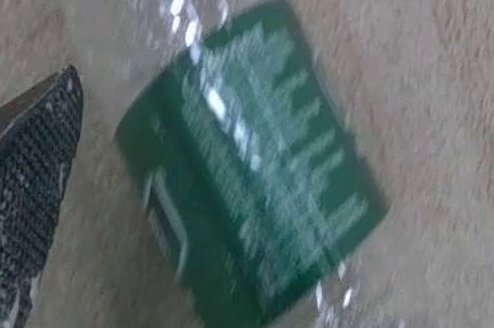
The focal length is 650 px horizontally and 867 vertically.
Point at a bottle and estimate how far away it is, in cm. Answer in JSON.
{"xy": [261, 192], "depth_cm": 15.4}
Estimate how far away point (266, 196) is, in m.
0.154
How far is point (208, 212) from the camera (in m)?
0.158
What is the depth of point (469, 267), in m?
0.246
